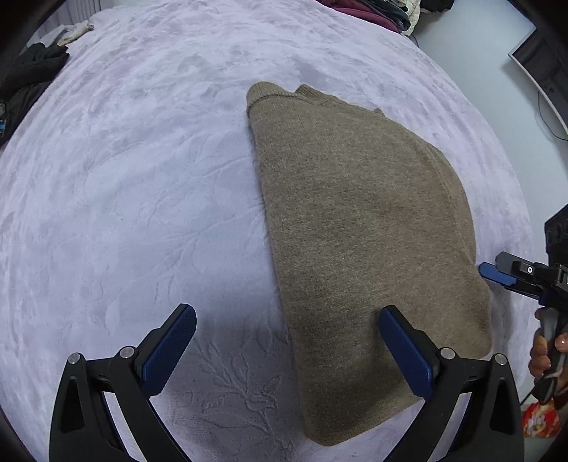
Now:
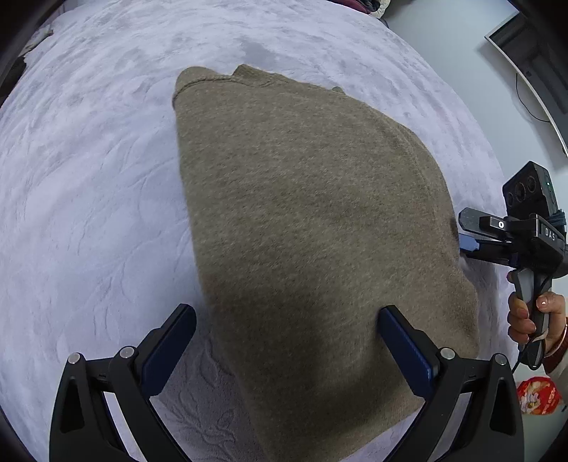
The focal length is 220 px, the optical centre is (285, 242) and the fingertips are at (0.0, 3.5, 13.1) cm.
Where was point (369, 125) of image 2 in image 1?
[405, 144]
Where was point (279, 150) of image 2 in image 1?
[342, 158]
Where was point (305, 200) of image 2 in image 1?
[360, 196]
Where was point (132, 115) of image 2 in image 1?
[202, 115]
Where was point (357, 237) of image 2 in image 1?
[396, 229]
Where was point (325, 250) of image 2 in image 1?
[374, 235]
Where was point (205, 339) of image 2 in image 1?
[264, 307]
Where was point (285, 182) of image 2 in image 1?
[347, 182]
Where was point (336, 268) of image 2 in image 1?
[380, 249]
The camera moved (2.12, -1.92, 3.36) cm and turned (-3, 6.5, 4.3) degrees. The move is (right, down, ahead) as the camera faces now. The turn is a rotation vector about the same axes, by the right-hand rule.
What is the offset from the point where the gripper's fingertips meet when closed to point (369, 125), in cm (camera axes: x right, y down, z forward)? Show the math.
Same point in image 1: (405, 144)
Lens distortion: too large to triangulate
Estimated depth: about 14.5 cm
Right of the camera: about 6.5 cm
Down from the camera: about -9.1 cm
From the fingertips = (right, down, depth) - fingertips = (6.5, -9.1, 14.5) - (0.0, 3.5, 13.1) = (6.5, -12.6, 1.4) cm
Would closing now pinch that exact spot? no
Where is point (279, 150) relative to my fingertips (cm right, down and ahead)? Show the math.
Same point in image 1: (342, 158)
Lens distortion: too large to triangulate
Estimated depth: about 12.0 cm
Right of the camera: about -0.3 cm
Down from the camera: about -5.3 cm
From the fingertips = (right, down, depth) - fingertips = (-0.3, -5.3, 12.0) - (0.0, 3.5, 13.1) = (-0.3, -8.8, -1.1) cm
Would closing now pinch that exact spot? no
